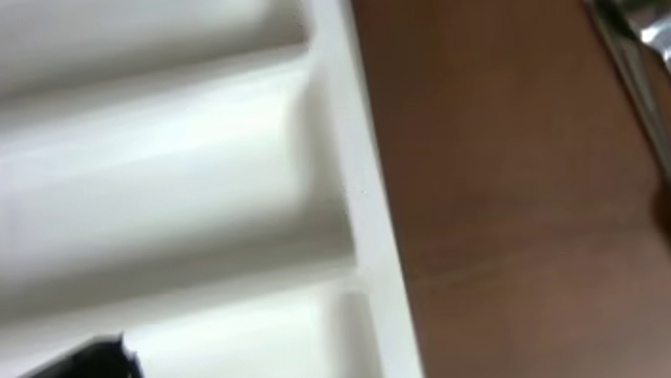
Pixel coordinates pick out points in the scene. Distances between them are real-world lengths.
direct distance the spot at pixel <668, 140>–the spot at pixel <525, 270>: 10.4 cm
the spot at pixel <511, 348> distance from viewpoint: 32.0 cm
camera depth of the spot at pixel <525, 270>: 32.0 cm
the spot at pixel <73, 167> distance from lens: 35.9 cm
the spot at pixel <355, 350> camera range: 33.1 cm
